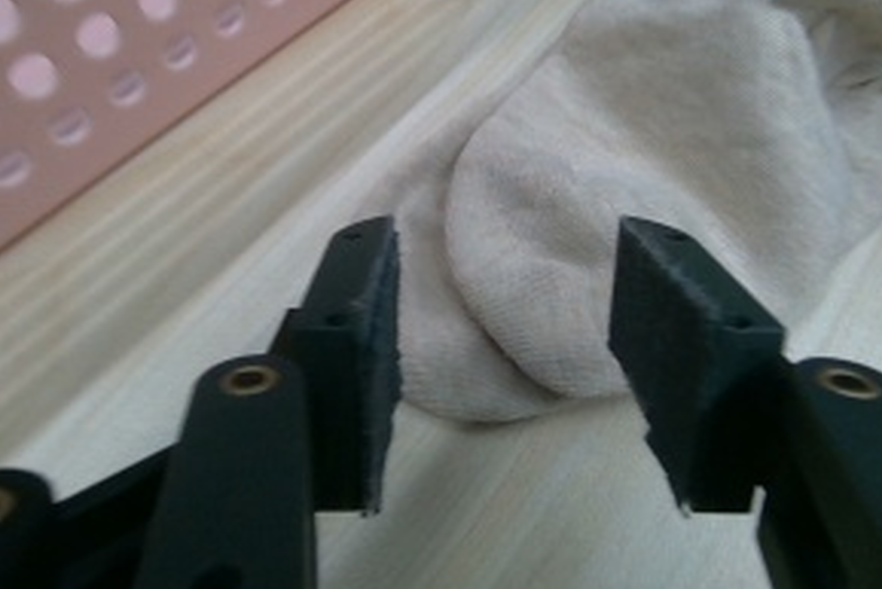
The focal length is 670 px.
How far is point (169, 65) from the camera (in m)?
0.156
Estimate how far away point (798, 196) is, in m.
0.137
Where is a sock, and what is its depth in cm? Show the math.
Pixel: (654, 151)
Endpoints: (574, 16), (822, 281)
Span in pixels = √((822 − 574)² + (281 − 16)²) = 363 px
True span ≈ 8.7 cm
Depth = focal length × true span ÷ span in pixels = 670 × 8.7 ÷ 363 = 16.1 cm
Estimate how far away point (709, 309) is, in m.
0.073
